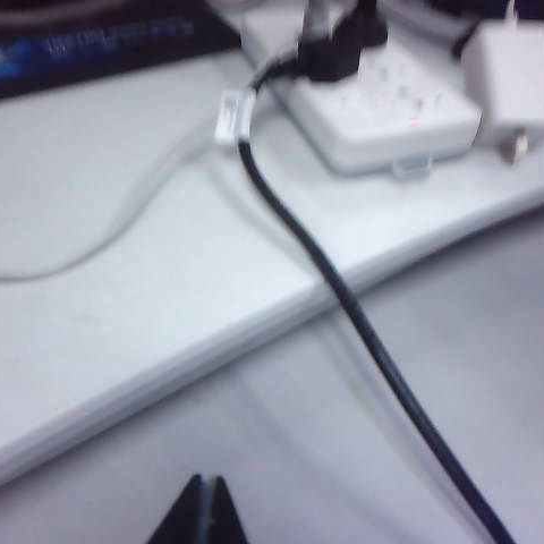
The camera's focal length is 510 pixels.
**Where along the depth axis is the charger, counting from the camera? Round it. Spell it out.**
Thirty centimetres.

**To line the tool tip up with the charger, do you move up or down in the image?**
Up.

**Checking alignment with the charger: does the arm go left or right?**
Right.

